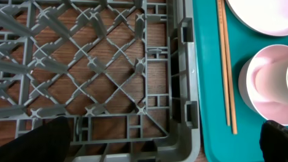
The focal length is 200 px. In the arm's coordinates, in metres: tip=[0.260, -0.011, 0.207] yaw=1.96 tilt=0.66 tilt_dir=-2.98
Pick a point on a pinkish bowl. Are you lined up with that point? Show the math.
Pinkish bowl: pixel (264, 100)
Spot straight below the gripper: (142, 105)
Error right in the image ≈ 0.191 m
Error up in the image ≈ 0.008 m
Image right, in the arm's axes = (cos(yaw), sin(yaw)) = (cos(1.96), sin(1.96)) = (-0.379, 0.925)
Image up, in the arm's axes = (-sin(yaw), cos(yaw)) = (-0.925, -0.379)
Move = error right · image right + error up · image up = 0.191 · (-0.379, 0.925) + 0.008 · (-0.925, -0.379) = (-0.080, 0.174) m
New position = tip + move = (0.260, -0.011) + (-0.080, 0.174) = (0.180, 0.163) m
Length of the move = √((-0.080)² + 0.174²) = 0.192 m
Lined up (within 0.02 m)? 0.192 ≥ 0.02, so no
